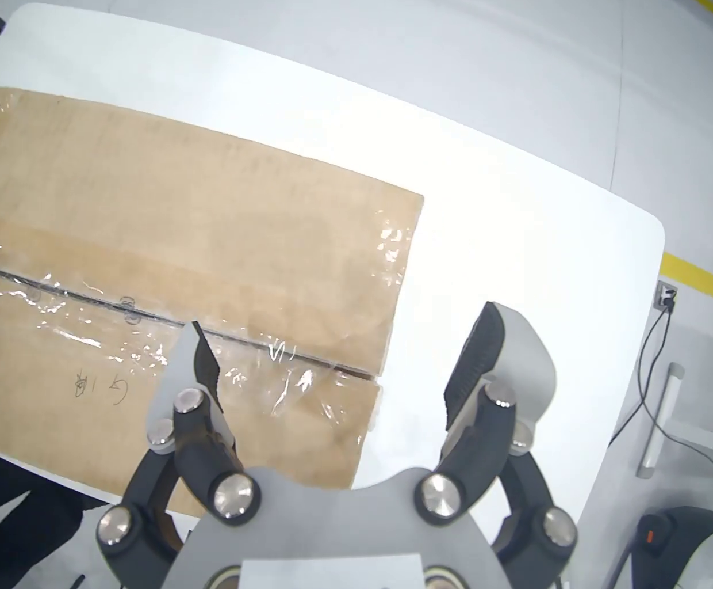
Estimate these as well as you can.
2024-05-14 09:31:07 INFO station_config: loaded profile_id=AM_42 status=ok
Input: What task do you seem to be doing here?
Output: Possibly handling a taped cardboard box
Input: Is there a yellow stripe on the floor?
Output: Yes, there is
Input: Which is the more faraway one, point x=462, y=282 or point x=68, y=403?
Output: point x=462, y=282
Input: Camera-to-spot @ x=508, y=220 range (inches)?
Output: around 14.2 inches
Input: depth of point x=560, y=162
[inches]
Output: around 41.9 inches
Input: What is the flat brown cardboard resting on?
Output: A white table
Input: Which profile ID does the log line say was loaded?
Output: AM_42
